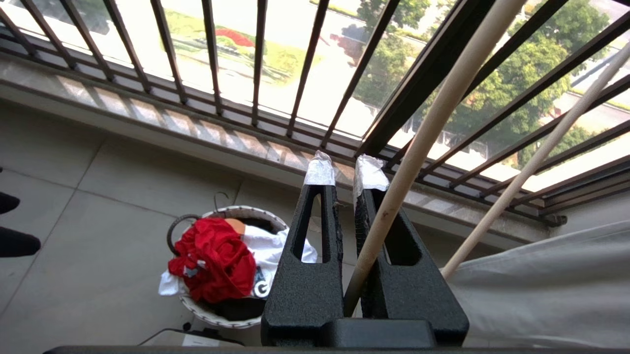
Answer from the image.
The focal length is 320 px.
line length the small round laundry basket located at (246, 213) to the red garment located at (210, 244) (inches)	7.4
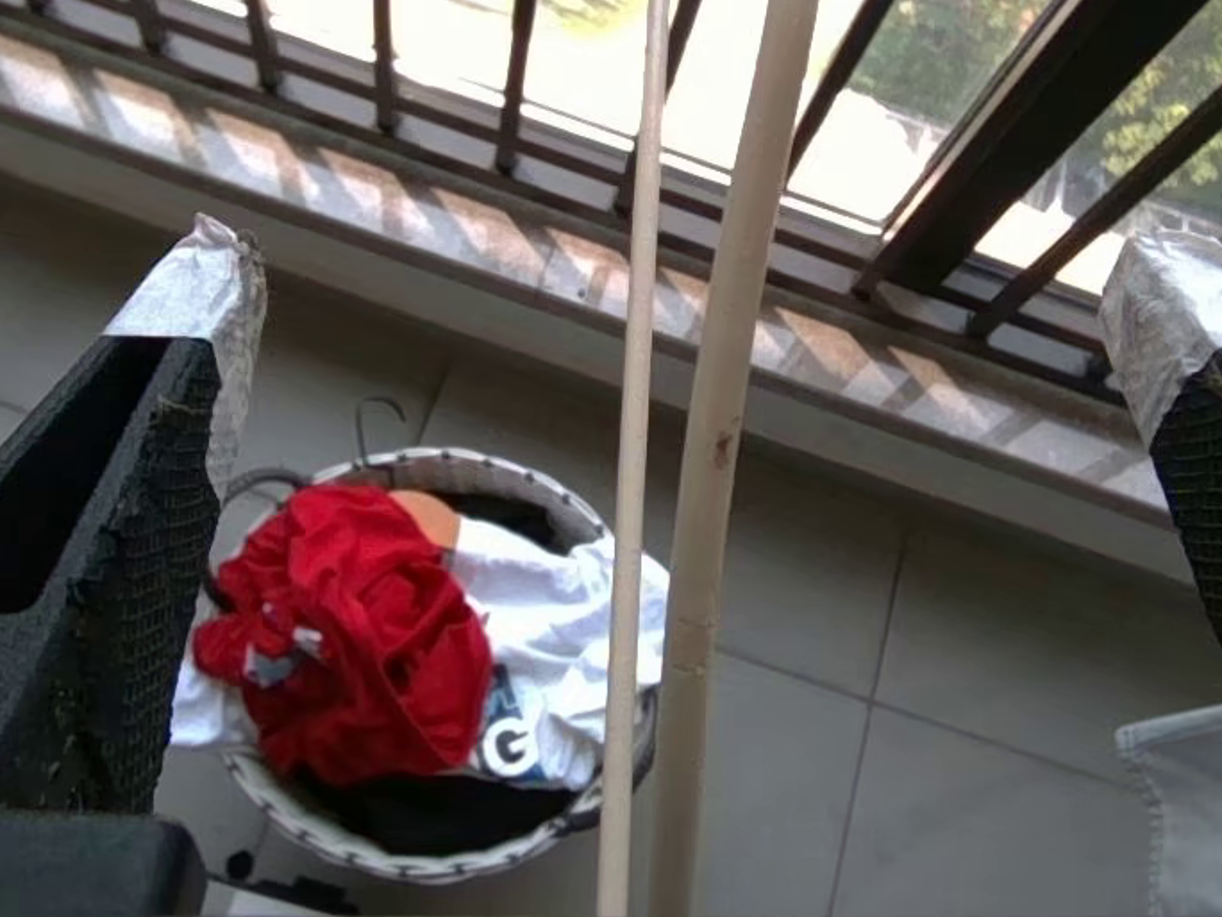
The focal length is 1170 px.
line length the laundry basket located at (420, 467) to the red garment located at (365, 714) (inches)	9.4
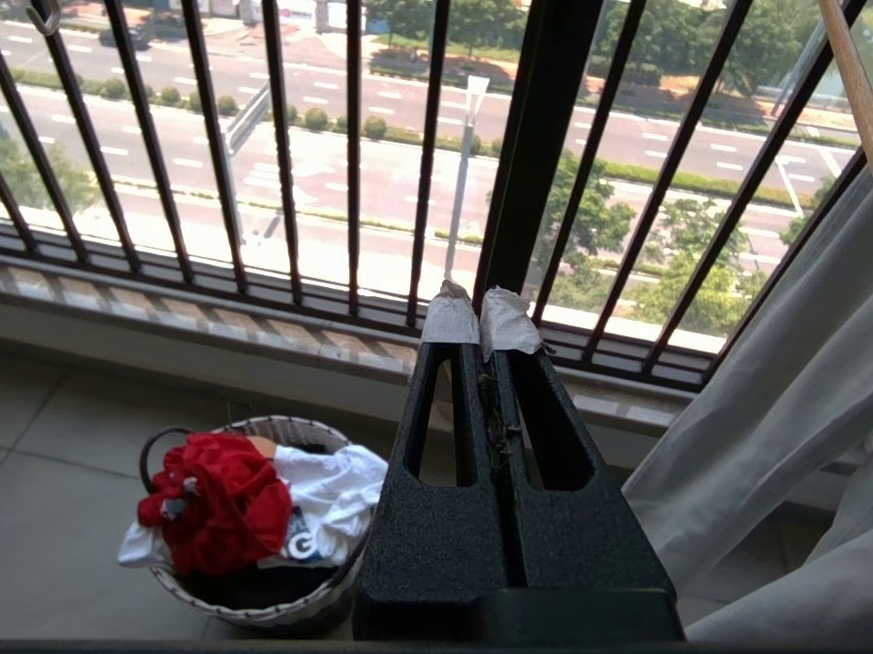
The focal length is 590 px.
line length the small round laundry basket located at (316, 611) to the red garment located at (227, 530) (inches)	7.4
